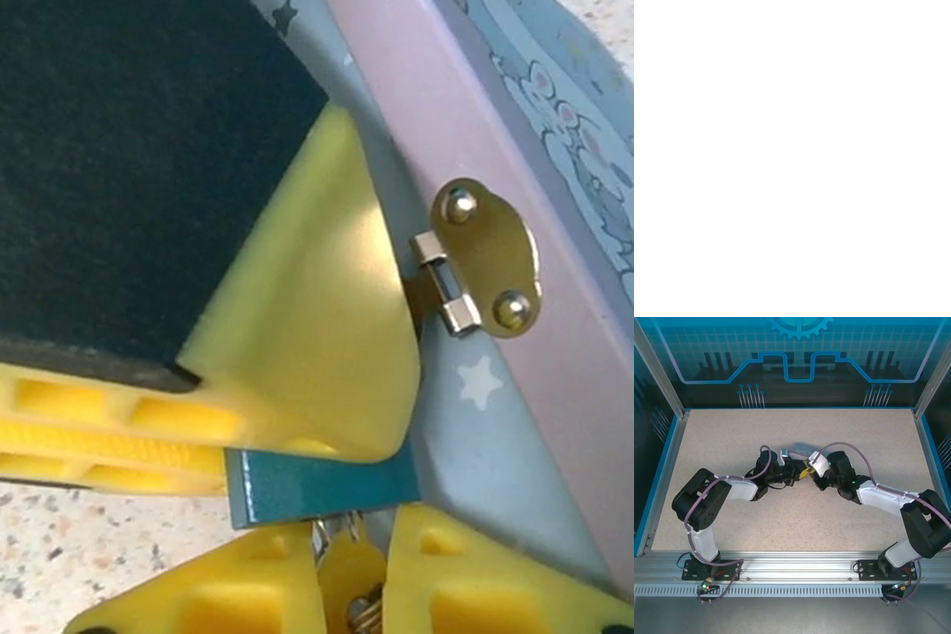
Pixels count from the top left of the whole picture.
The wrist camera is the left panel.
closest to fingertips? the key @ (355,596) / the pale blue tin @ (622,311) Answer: The key.
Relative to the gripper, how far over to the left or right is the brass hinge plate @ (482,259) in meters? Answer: Right 0.017 m.
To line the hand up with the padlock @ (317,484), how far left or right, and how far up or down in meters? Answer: Left 0.005 m, up 0.016 m.
